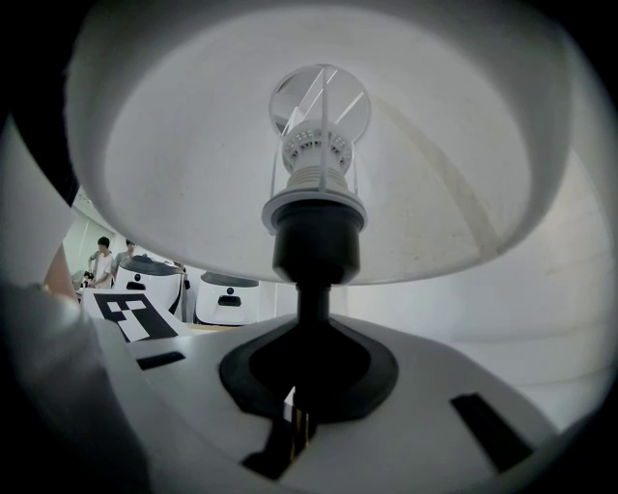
### Estimate the distance from the camera to the surface at x=182, y=311. Use inches.
43.2 inches.

### whether the surface at x=207, y=284 is farther from the viewer than the surface at x=378, y=307
Write 1 for yes and 0 for no.
1

### I wonder if the surface at x=394, y=299 is further away from the camera than the surface at x=211, y=314. Write 1 for yes and 0 for no.
0

### Estimate how far from the lens the surface at x=271, y=287 is. Use inches.
24.5 inches.

### For this image, determine the depth of the surface at x=255, y=310. Use inches.
40.7 inches.

### The surface at x=271, y=287 to the surface at x=255, y=310, how far in inches?
23.1 inches.

